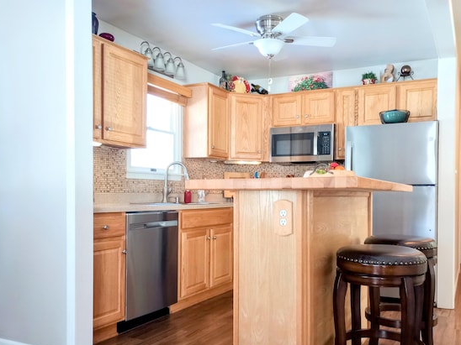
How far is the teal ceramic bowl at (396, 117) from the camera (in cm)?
381.4
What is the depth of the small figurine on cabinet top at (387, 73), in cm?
426.6
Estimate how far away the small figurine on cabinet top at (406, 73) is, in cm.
420.3
